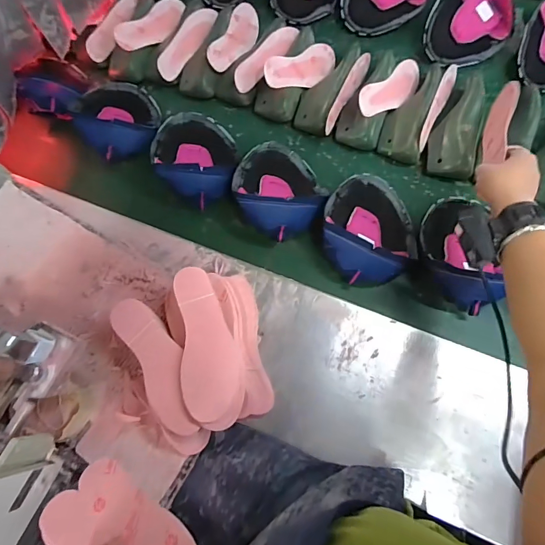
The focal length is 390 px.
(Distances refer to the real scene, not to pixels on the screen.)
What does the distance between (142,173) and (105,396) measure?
419mm

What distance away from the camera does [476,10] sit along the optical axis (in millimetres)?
800

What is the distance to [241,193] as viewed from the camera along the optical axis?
651 millimetres

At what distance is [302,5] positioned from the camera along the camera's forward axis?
86.3cm

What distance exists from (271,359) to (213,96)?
55.2cm

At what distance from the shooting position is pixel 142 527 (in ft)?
1.432

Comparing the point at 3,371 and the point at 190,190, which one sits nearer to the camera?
the point at 3,371

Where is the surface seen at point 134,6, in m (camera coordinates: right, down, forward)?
(-0.302, -0.580, 0.835)

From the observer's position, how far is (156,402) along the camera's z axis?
523mm

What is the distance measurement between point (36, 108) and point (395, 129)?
28.17 inches

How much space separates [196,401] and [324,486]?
19.4 cm

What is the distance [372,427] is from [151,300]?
1.307ft

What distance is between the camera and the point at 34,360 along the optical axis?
0.488m

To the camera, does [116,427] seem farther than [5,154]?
No

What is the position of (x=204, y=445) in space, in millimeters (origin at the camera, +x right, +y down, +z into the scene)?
(-98, 247, 559)

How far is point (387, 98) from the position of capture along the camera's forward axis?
28.75 inches

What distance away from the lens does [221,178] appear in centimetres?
70.3

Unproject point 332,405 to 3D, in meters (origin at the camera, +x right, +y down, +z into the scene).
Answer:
(0.089, 0.200, 0.595)

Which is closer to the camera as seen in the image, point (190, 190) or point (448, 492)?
point (448, 492)

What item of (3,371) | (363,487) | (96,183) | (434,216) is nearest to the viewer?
(3,371)

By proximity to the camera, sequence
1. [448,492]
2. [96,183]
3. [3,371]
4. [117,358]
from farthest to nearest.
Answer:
[96,183], [117,358], [448,492], [3,371]

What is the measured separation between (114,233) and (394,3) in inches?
30.01

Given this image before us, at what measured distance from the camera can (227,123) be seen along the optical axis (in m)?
0.789
